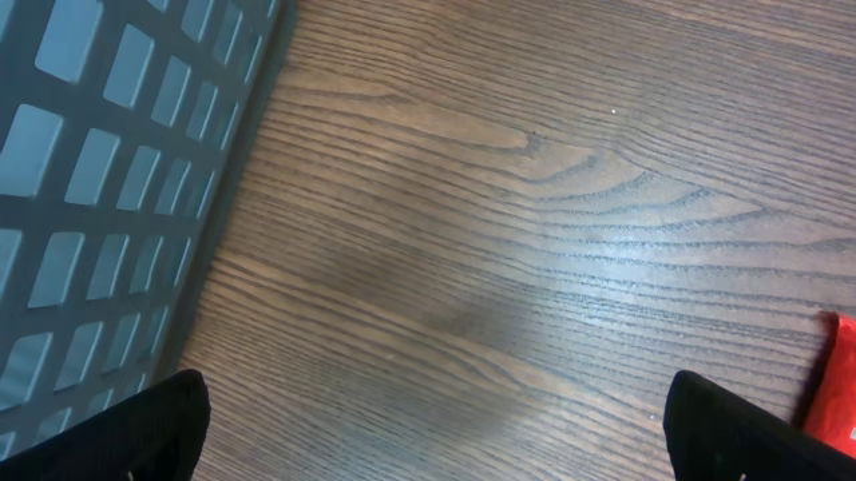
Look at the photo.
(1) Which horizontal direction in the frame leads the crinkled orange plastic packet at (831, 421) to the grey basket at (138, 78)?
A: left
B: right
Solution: A
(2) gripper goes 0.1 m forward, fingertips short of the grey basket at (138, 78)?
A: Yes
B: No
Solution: B
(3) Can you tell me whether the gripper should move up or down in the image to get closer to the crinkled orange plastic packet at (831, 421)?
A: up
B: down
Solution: B
